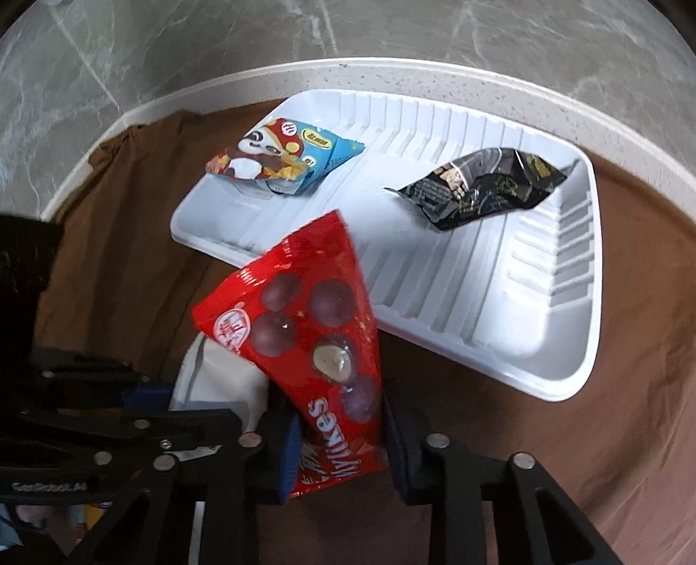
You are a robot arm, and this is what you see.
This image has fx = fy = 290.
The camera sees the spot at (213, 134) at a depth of 27.8 cm.
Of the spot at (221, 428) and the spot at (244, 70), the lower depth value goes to the spot at (221, 428).
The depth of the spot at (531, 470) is 5.5 cm.
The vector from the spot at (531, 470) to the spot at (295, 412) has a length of 7.9 cm.
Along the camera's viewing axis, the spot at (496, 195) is 16.3 cm out.
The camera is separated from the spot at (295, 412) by 9.2 cm.
